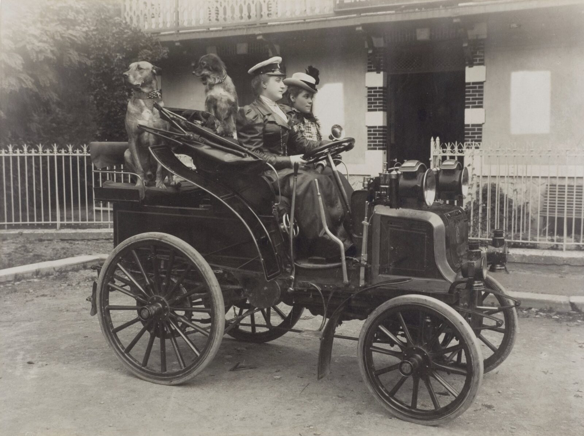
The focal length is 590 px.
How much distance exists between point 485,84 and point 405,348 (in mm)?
8610

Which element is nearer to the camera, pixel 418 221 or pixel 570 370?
pixel 418 221

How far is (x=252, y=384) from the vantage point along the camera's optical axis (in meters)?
4.02

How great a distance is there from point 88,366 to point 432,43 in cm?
935

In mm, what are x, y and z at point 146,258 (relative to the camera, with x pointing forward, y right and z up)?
(4246, -1040, -287)

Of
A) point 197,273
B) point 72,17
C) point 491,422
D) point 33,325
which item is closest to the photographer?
point 491,422

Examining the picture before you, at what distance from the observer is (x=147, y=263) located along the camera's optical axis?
4246mm

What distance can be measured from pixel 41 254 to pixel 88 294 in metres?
2.75

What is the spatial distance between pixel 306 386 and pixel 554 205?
24.5ft

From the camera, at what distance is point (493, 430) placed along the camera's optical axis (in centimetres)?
331

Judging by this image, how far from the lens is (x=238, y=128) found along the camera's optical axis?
167 inches

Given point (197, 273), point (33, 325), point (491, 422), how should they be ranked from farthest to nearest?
point (33, 325), point (197, 273), point (491, 422)

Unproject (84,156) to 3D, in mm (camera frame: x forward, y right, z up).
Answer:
(11992, -4196, 1238)

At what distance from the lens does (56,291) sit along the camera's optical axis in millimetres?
6777

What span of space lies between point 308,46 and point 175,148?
855cm

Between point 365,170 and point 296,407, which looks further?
point 365,170

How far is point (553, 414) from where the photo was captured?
352 cm

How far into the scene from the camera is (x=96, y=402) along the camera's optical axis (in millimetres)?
3676

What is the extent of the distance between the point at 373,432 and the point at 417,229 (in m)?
1.16

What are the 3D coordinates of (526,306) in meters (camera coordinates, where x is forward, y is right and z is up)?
(6.08, 2.40, -0.90)

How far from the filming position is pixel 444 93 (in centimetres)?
1332

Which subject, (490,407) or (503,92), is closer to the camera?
(490,407)

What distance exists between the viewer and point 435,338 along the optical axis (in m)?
3.36
